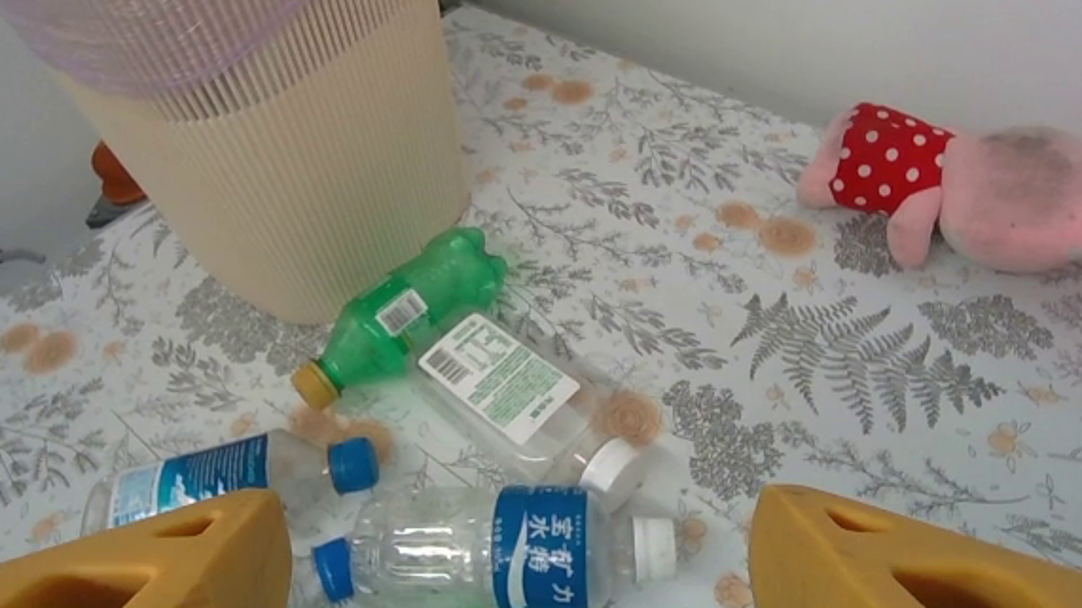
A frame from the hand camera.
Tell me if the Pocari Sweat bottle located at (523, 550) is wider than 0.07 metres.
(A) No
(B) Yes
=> (A) No
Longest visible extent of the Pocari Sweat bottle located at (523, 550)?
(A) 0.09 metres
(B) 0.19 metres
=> (B) 0.19 metres
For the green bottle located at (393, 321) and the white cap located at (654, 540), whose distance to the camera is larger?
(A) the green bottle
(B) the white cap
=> (A) the green bottle
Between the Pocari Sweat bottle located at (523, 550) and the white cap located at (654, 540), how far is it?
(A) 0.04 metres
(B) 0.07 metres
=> (B) 0.07 metres
